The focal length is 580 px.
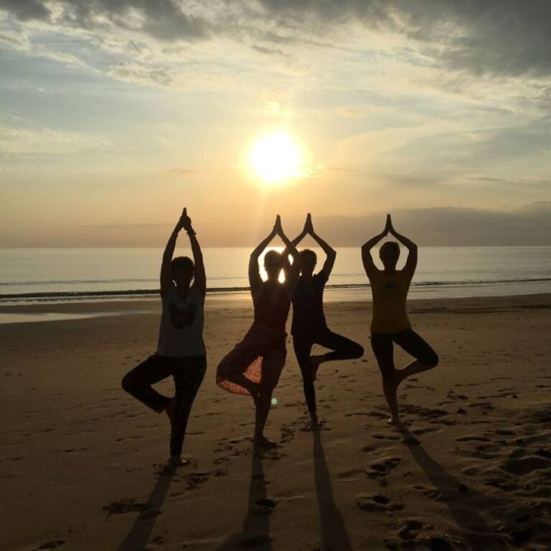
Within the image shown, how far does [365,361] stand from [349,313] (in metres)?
14.9

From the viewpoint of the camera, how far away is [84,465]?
572cm

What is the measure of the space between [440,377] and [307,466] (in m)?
4.86

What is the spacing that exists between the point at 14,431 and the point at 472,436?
530cm

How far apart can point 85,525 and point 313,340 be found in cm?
339

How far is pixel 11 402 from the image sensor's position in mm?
8688

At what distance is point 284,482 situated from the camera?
5.09 m

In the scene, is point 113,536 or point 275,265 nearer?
point 113,536

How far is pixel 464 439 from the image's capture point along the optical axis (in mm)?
6062

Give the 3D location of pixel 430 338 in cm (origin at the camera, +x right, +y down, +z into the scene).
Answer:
(422, 171, 1583)

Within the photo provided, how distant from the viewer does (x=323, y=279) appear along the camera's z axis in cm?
722

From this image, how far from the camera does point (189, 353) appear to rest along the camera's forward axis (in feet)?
18.2

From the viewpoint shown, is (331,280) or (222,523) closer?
(222,523)

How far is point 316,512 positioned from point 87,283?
58.3 meters

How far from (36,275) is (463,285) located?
5190cm

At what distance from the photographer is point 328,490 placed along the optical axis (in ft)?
15.9

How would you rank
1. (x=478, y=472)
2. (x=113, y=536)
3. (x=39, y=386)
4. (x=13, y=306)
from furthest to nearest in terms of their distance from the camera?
(x=13, y=306) → (x=39, y=386) → (x=478, y=472) → (x=113, y=536)

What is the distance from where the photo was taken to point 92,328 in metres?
21.1

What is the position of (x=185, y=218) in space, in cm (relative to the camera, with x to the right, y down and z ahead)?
(-91, -58, 588)

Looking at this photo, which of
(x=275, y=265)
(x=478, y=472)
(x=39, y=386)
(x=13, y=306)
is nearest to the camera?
(x=478, y=472)

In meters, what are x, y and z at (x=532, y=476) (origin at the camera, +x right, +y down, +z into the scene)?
(2.20, 1.72, 4.96)

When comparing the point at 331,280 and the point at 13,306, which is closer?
the point at 13,306

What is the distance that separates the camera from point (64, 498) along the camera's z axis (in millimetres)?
4867
